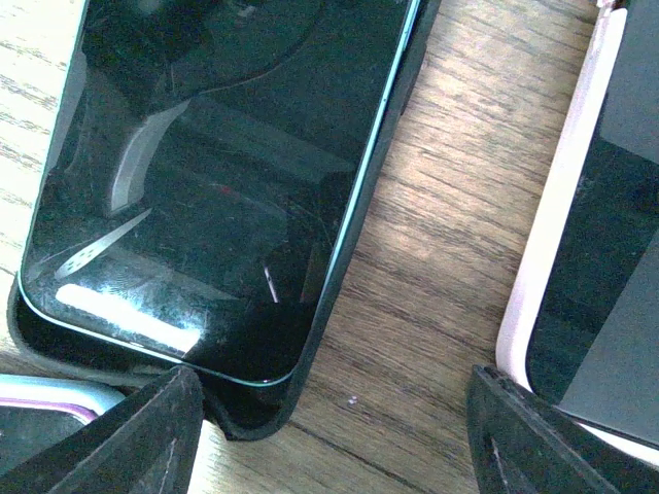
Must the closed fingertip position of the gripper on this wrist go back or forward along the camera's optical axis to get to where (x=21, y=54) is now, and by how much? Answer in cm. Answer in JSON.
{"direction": "forward", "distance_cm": 1.7}

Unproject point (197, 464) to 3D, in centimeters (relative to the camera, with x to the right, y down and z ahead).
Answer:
(-3.3, 5.6, 10.2)

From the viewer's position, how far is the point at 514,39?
0.333 ft

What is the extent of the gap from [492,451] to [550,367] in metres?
0.021

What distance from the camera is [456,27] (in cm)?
10.3

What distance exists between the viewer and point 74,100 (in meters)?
0.101

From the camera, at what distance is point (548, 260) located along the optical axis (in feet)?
0.282

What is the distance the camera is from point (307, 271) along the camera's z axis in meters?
0.096

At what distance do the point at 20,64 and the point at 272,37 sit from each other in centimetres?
7.5

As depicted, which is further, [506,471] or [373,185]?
[373,185]

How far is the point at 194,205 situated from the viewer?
0.098 metres

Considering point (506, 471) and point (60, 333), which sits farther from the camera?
point (60, 333)

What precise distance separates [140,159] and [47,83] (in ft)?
0.137

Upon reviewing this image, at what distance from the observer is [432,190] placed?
101mm

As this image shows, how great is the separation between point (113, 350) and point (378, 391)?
0.216ft

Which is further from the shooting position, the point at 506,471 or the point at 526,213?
the point at 526,213

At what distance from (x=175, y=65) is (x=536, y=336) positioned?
0.350 feet

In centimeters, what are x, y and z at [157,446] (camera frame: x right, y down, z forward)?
(-3.1, 3.6, 7.3)

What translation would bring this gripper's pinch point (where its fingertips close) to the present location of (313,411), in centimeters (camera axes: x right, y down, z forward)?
(-0.5, 0.7, 0.5)

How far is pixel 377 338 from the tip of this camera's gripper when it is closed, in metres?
0.017

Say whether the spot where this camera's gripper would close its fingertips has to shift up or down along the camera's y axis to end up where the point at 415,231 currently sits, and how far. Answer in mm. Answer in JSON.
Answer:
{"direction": "up", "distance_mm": 38}

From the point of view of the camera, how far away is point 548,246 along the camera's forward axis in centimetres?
8.6

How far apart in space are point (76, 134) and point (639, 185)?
0.432 feet

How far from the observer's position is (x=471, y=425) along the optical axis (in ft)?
0.302

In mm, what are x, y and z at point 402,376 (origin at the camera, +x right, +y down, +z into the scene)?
(18, 32, 99)
